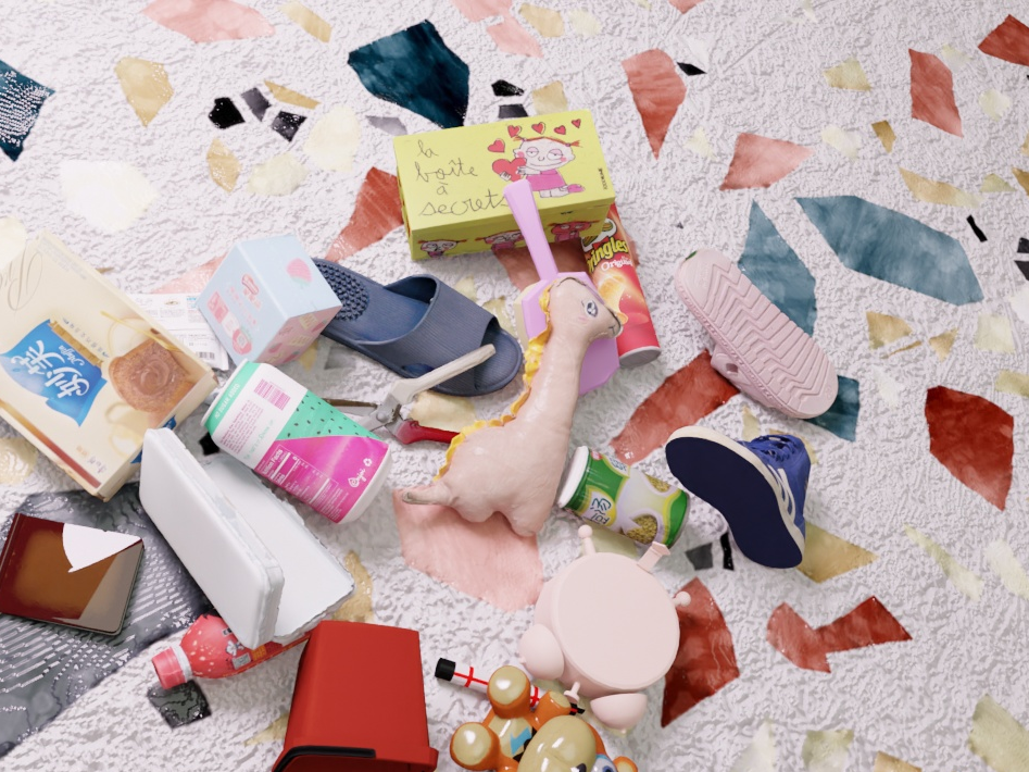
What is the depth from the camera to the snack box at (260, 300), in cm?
96.2
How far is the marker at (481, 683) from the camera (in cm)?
91.8
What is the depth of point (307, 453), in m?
0.87
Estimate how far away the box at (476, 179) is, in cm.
108.2
